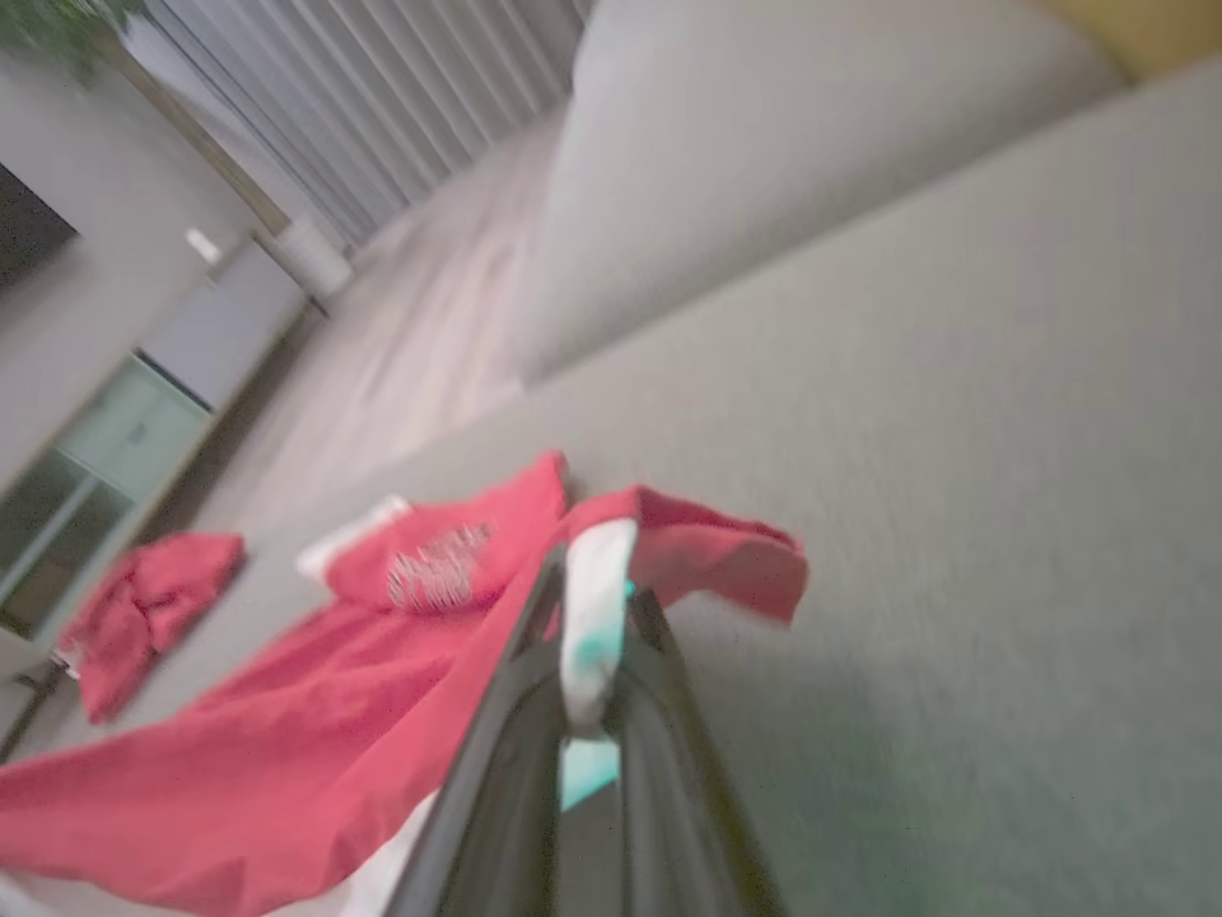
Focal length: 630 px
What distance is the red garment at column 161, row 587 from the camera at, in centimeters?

55.9

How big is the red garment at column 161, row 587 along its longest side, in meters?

0.168

